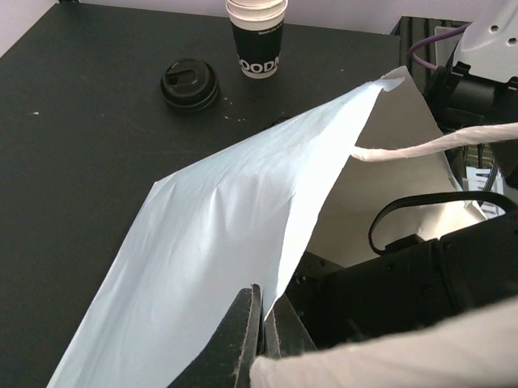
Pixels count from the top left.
Q1. How wide should I open the fingers to get around the black lid at (189, 82)? No need to be exact.
A1. roughly 8 centimetres

